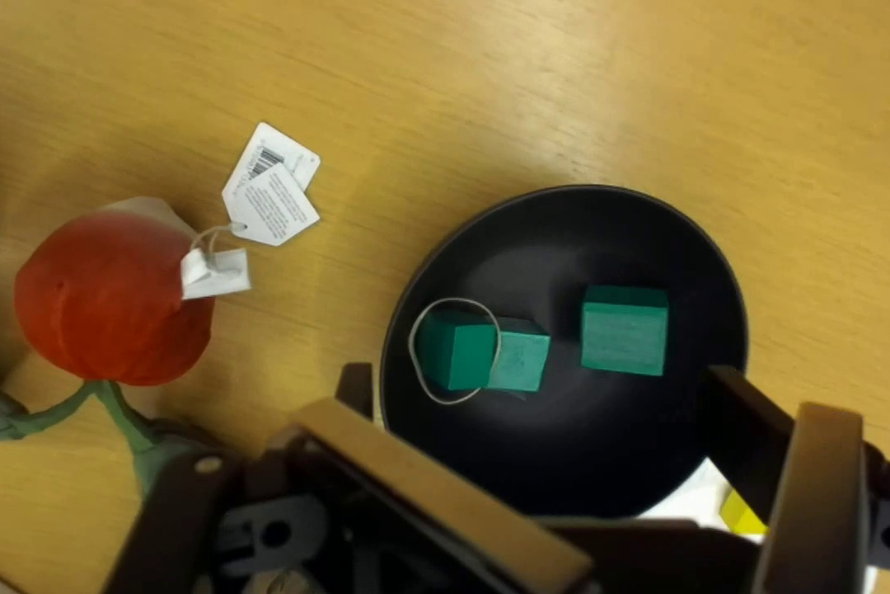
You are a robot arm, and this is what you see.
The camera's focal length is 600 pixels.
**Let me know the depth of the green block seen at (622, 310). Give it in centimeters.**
30 centimeters.

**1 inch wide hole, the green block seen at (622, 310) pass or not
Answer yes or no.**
No

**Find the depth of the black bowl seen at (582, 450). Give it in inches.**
Approximately 13 inches.

